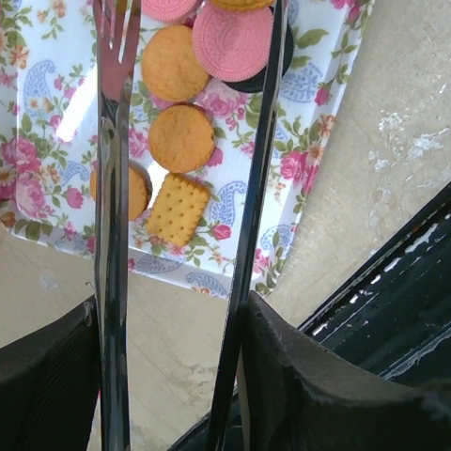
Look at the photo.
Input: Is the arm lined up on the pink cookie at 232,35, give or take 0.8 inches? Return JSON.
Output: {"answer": false}
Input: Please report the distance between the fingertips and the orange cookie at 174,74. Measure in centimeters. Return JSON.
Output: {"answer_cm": 14.5}
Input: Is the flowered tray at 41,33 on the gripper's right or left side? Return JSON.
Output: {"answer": "left"}
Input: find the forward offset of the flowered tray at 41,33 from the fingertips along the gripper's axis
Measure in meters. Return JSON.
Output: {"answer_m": 0.177}
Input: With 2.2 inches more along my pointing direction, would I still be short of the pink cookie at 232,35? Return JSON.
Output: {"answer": true}
